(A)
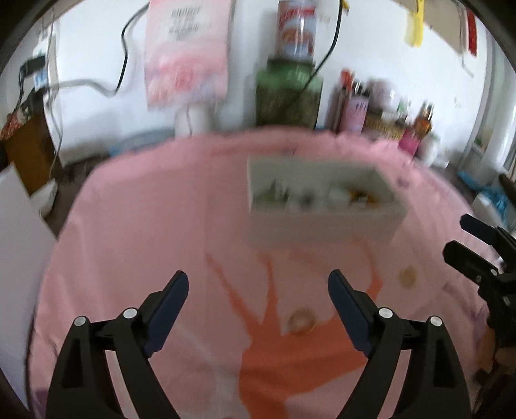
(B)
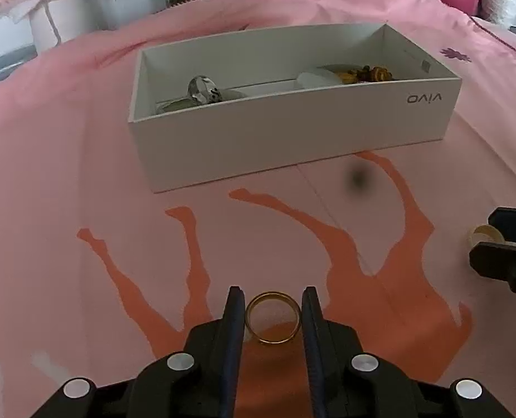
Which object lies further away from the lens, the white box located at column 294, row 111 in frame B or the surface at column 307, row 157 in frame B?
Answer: Farther: the surface at column 307, row 157 in frame B
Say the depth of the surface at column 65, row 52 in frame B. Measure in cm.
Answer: About 25.0 cm from the camera.
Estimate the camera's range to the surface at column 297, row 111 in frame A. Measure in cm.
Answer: Maybe 29.6 cm.
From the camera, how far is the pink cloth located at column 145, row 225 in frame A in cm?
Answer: About 20.2 cm.
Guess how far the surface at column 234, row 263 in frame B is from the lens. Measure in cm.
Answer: It's about 14.8 cm away.
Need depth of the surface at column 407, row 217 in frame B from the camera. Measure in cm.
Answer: 16.0 cm from the camera.
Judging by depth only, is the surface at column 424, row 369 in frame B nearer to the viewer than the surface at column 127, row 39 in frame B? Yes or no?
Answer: yes
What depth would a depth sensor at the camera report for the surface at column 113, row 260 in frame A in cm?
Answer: I'd say 16.6 cm.
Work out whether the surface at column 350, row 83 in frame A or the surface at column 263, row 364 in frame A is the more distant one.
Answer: The surface at column 350, row 83 in frame A is further away.
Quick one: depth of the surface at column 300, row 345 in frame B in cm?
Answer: That's 12.3 cm.
